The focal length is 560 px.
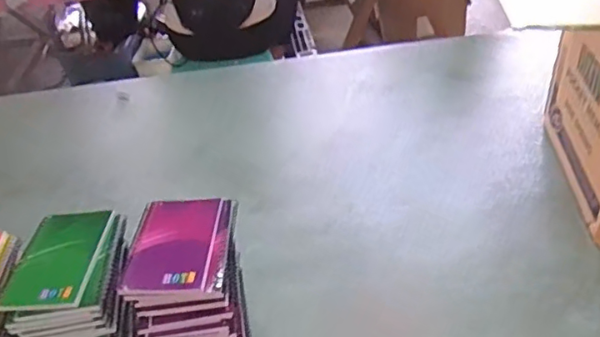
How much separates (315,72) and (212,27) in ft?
2.74

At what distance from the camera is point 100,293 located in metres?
0.55

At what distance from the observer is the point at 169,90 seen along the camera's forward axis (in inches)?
45.72

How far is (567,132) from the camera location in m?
0.81

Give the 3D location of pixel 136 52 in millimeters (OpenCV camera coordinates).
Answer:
(-724, -514, 2472)

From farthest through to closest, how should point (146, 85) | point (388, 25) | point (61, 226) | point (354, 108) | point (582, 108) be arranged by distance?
point (388, 25), point (146, 85), point (354, 108), point (582, 108), point (61, 226)

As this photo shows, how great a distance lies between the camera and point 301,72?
3.933ft

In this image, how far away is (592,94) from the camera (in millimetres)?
717

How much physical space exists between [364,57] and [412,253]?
1.963 feet

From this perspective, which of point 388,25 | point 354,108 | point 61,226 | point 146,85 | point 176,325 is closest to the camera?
point 176,325

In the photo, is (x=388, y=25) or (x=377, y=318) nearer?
(x=377, y=318)

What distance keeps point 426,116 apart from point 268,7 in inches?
39.44

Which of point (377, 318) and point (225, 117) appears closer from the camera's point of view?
point (377, 318)

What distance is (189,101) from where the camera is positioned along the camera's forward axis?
113.7 cm

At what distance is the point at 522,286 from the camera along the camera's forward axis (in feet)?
2.17

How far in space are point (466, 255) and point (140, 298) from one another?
407mm

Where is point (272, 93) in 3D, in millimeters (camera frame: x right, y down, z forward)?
(-57, -155, 1152)

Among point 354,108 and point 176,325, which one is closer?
point 176,325

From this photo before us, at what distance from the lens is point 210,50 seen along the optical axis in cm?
193.5

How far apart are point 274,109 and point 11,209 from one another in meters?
0.49

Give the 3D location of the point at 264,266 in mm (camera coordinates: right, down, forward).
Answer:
(-46, 127, 724)

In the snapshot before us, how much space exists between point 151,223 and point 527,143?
610 mm

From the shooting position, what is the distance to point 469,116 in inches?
38.83
